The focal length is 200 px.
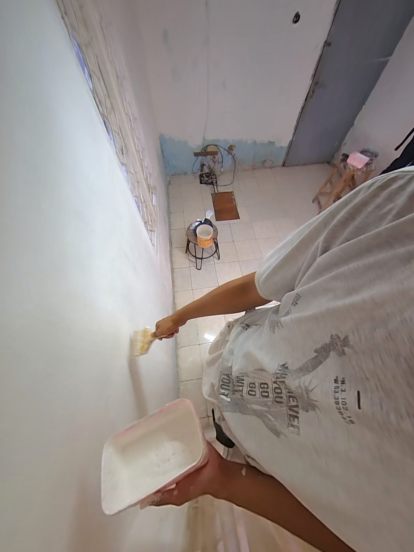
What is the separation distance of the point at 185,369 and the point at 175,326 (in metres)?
1.455

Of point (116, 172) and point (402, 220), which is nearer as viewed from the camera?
point (402, 220)

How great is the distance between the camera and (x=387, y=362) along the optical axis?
0.530 ft

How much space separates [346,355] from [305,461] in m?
0.133

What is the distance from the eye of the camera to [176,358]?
1.919 metres

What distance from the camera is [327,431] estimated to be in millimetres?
200

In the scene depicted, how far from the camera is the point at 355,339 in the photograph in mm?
189

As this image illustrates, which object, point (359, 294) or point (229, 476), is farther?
point (229, 476)

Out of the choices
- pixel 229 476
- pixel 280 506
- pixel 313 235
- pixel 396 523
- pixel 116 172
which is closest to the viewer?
pixel 396 523

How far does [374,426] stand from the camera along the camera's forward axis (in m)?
0.164

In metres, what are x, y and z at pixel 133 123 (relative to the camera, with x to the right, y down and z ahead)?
(-0.527, -1.104, 1.438)

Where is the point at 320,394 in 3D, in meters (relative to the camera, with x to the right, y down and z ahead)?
(0.119, 0.124, 0.208)

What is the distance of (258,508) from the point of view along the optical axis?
1.115 ft

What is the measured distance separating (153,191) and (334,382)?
6.624 ft

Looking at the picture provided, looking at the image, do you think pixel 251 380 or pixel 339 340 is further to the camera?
pixel 251 380

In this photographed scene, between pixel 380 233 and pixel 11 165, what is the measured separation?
990 millimetres

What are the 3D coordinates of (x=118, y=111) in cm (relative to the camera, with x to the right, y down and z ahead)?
(-49.0, -90.9, 110.0)

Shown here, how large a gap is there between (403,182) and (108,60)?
1478 mm

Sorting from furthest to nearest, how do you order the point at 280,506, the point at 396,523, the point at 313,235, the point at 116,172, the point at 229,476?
1. the point at 116,172
2. the point at 229,476
3. the point at 280,506
4. the point at 313,235
5. the point at 396,523

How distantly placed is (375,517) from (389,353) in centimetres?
12.9

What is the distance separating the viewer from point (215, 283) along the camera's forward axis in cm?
233.2

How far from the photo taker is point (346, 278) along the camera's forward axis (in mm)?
208

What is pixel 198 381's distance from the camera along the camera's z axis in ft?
6.001
